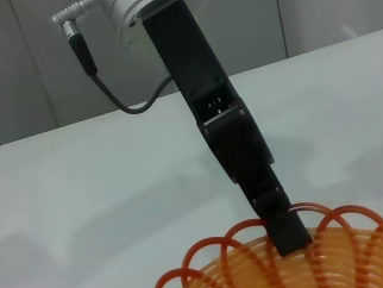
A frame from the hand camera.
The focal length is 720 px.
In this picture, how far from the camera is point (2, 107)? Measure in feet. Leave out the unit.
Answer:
5.9
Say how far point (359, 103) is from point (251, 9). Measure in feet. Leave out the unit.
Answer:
4.0
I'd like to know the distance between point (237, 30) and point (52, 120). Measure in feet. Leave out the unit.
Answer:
1.7
